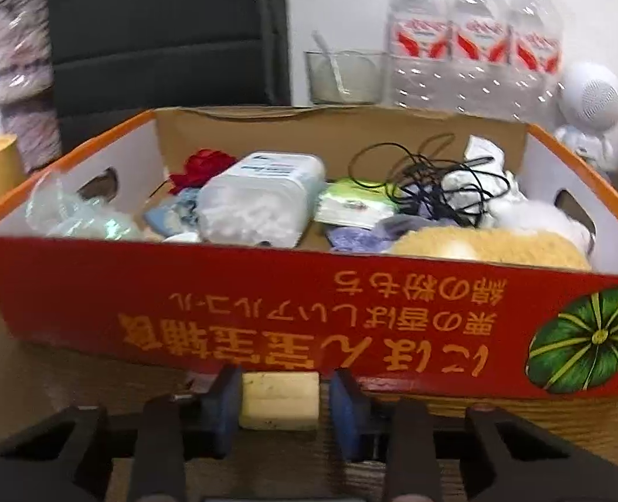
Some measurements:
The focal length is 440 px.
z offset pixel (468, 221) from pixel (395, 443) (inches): 6.8
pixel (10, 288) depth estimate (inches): 6.9
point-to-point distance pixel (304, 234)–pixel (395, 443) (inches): 8.1
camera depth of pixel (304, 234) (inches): 10.7
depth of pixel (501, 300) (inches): 5.6
